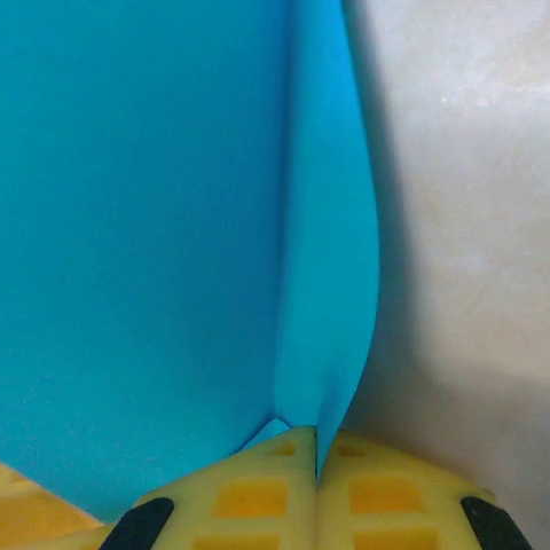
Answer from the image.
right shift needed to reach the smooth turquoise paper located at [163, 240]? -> no
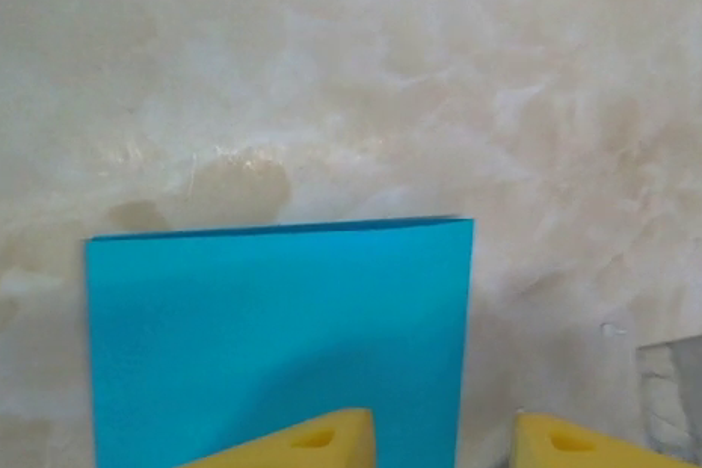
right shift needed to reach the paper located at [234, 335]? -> no
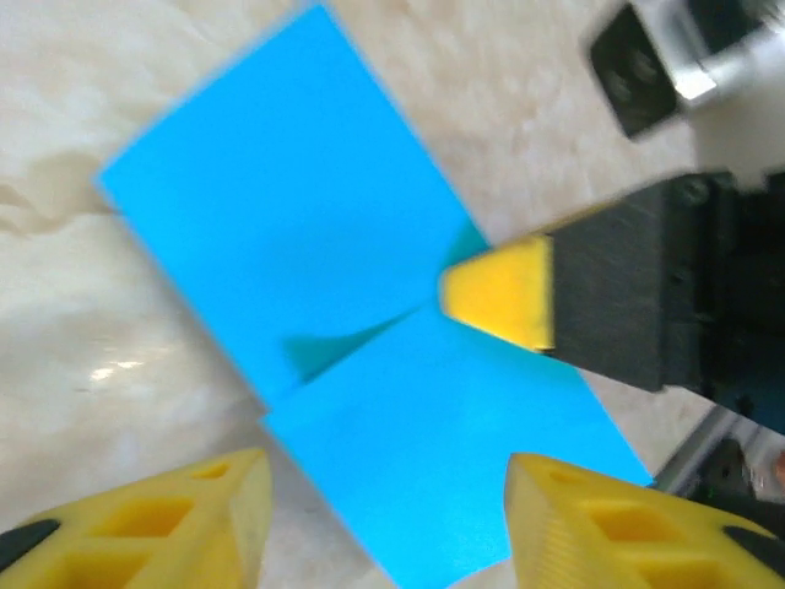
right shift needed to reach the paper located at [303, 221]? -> no
